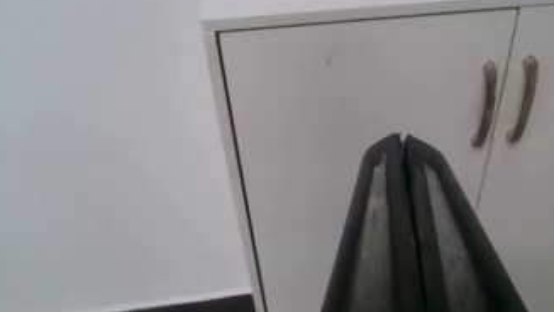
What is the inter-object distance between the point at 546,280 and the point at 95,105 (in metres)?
0.70

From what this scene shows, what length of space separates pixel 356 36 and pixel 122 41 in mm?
431

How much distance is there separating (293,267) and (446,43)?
31.1cm

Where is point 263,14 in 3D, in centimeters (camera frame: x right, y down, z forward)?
(-0.9, -10.9, 44.3)

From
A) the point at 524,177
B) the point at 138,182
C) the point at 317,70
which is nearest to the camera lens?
the point at 317,70

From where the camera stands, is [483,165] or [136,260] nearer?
[483,165]

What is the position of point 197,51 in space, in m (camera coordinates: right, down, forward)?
(-0.107, -0.145, 0.810)

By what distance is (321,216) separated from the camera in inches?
23.60

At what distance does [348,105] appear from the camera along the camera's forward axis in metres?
0.51

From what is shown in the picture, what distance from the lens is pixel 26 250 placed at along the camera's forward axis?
1035 millimetres

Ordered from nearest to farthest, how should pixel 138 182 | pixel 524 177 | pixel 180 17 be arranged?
pixel 524 177, pixel 180 17, pixel 138 182

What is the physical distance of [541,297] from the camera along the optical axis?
0.77 meters

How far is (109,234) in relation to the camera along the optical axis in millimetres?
1027

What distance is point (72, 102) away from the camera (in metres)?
0.85

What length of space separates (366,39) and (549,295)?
21.33 inches

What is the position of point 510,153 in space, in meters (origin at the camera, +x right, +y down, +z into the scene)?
(0.254, -0.003, 0.577)

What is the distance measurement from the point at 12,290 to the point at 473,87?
94.4 cm

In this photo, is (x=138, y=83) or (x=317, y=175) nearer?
(x=317, y=175)

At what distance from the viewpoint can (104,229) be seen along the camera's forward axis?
3.345 feet

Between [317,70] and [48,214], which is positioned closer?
[317,70]

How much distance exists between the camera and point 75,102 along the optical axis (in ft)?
2.80

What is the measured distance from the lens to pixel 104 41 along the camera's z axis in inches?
31.36

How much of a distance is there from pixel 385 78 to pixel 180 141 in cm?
48.2
